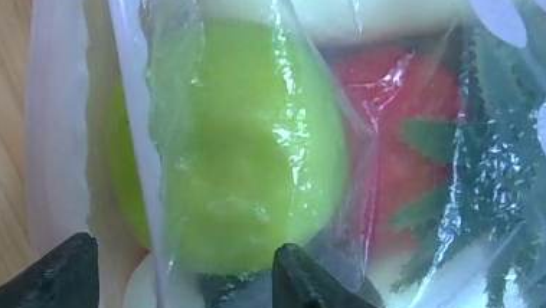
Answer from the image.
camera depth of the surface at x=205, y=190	15 cm
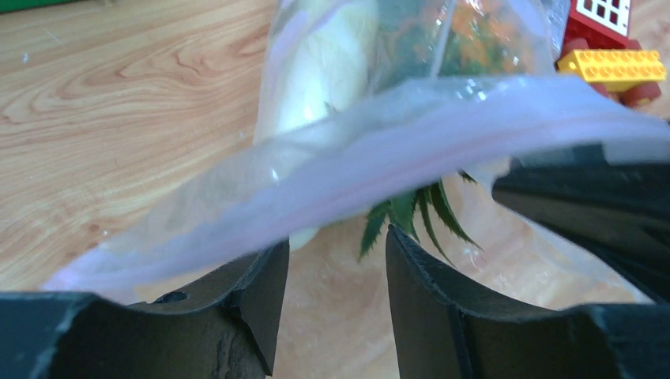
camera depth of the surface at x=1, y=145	21 cm
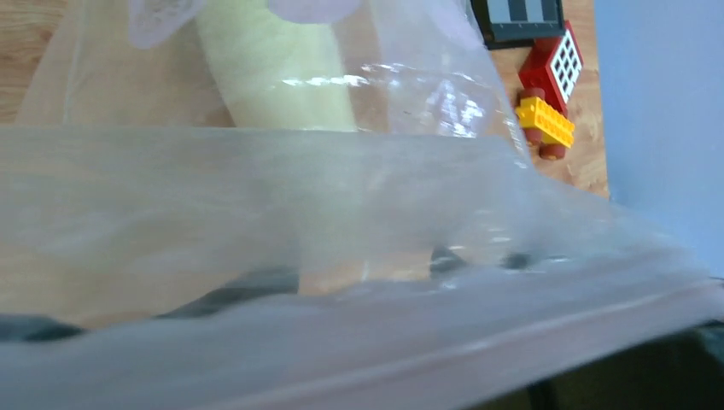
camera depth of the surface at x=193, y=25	20 cm
